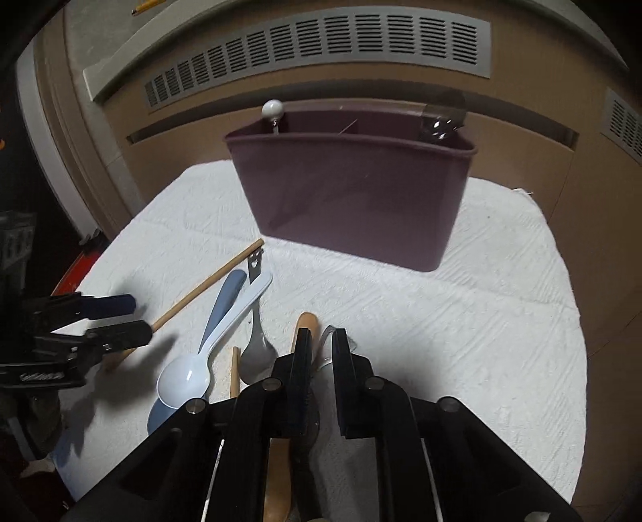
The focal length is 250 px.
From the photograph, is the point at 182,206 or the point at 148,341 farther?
the point at 182,206

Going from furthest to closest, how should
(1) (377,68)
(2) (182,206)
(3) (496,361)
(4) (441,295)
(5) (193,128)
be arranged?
(5) (193,128) > (2) (182,206) > (1) (377,68) > (4) (441,295) > (3) (496,361)

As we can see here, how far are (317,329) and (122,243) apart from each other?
32.6cm

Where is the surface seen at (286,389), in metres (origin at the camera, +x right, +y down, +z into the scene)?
(-0.012, 0.042, 0.080)

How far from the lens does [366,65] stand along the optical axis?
0.216m

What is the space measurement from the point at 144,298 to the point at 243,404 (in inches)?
8.19

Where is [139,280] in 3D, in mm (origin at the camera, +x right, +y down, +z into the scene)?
(-202, 10, 223)

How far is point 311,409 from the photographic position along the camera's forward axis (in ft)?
0.431

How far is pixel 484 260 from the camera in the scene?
18.4 centimetres

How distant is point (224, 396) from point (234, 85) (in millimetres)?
393

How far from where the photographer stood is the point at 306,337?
11.2cm

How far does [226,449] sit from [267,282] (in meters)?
0.156

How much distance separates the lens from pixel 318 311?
176mm

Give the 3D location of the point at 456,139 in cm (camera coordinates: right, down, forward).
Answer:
(9.7, -9.4, 13.7)

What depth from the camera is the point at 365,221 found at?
0.567 feet

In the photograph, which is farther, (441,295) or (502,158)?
(502,158)

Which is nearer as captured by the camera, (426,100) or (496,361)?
(496,361)

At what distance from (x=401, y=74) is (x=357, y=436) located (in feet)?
1.090

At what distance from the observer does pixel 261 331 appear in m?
0.171

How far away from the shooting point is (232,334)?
0.171 metres

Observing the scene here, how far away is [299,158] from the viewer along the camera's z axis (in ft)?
0.504

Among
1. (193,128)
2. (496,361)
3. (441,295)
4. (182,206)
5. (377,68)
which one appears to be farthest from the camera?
(193,128)

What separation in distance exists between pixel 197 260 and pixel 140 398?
0.144 metres
